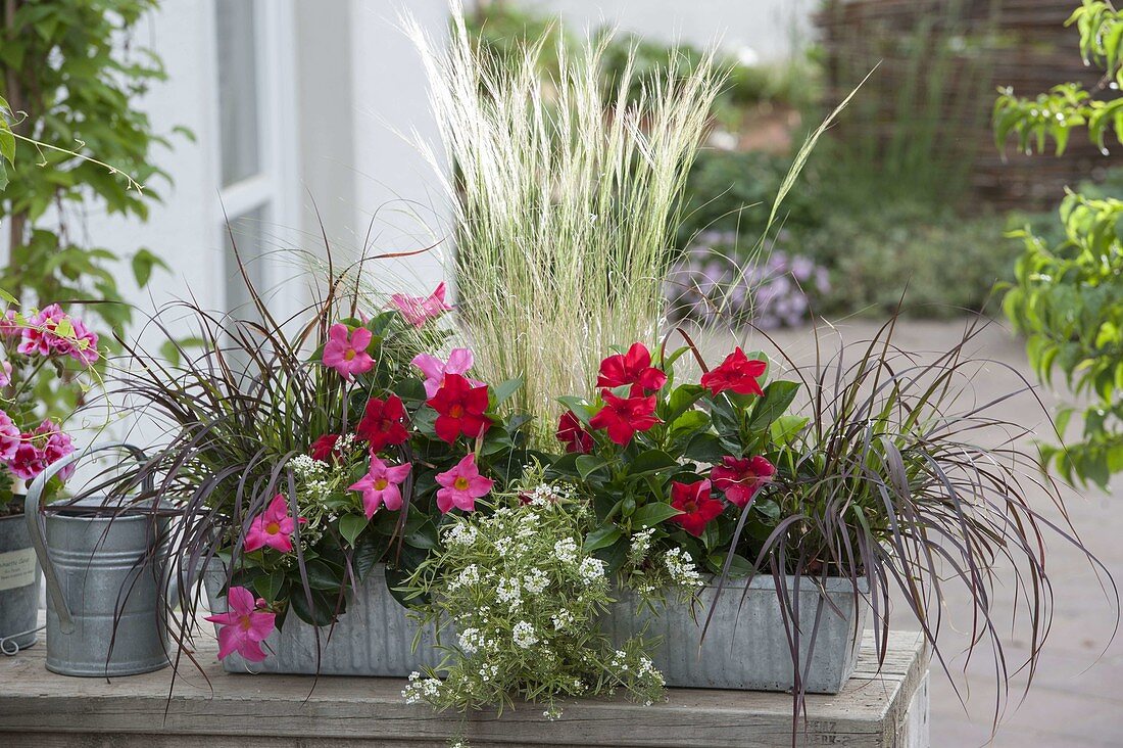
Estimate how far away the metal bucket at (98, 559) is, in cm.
330.9
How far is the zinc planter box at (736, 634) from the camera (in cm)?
324.0
